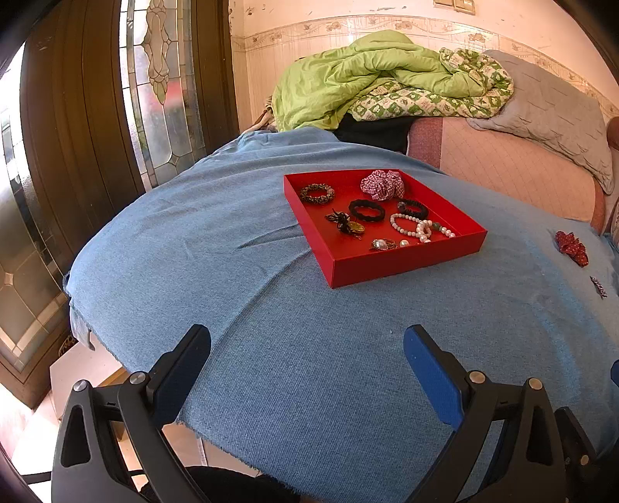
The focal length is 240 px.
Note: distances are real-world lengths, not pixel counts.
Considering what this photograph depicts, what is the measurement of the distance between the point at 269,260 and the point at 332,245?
77 mm

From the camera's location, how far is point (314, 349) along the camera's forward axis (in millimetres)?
179

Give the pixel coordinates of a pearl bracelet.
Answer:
[416,228]

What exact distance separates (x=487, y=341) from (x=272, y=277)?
22.7cm

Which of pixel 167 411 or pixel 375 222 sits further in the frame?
pixel 375 222

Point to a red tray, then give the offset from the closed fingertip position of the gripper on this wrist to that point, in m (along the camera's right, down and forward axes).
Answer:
(402, 261), offset (0.100, -0.032, 0.106)

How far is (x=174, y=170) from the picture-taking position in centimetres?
87.0

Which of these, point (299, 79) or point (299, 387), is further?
point (299, 79)

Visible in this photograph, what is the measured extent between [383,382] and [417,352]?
7.9 centimetres

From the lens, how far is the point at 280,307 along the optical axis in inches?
8.34

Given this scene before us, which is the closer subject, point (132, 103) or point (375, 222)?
point (375, 222)

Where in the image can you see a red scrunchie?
(572,247)

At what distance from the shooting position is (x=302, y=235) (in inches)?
11.85

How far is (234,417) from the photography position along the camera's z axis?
138 millimetres

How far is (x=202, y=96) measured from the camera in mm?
824

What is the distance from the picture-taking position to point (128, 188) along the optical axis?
686mm

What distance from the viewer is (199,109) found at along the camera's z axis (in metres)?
0.848

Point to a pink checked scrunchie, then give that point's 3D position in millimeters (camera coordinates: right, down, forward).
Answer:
(382, 185), at (121, -118, 358)

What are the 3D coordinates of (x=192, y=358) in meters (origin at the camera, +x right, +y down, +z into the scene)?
(-0.049, 0.042, 0.085)

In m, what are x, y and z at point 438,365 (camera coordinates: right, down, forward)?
(0.049, 0.040, 0.073)

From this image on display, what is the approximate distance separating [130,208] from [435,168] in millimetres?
778
